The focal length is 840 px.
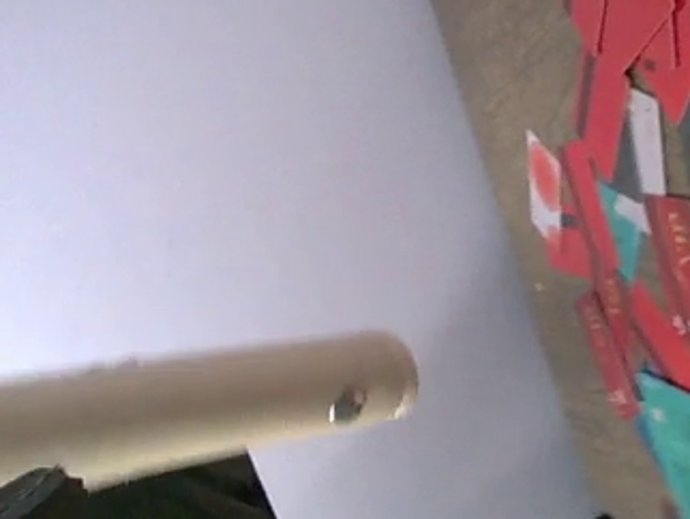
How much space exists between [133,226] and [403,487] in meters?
0.354

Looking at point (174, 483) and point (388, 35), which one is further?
point (388, 35)

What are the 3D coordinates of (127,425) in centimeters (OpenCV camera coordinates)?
(-4.9, 3.7, 19.8)

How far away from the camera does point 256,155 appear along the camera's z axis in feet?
2.680

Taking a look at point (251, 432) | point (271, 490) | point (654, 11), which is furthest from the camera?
point (271, 490)

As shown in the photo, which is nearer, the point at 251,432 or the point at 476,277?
the point at 251,432

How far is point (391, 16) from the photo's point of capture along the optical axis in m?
0.834

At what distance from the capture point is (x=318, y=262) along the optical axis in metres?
0.813

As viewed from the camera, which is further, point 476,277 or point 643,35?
point 476,277

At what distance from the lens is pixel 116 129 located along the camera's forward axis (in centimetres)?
81.1

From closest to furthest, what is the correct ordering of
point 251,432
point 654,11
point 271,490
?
point 251,432 < point 654,11 < point 271,490

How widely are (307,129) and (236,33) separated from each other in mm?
117

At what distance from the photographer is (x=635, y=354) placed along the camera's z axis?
0.535 meters

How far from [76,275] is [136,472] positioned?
2.046ft

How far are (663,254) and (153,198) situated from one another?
512 millimetres

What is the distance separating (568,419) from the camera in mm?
741

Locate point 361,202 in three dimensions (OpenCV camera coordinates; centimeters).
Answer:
(1.7, -5.6, 81.9)

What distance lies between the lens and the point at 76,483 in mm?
98

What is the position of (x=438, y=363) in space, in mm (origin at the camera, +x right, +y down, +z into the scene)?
(91, 100, 814)

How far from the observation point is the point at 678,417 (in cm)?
48.7

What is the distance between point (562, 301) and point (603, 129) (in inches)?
8.41

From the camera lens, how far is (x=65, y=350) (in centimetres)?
79.5

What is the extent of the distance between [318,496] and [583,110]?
473 millimetres
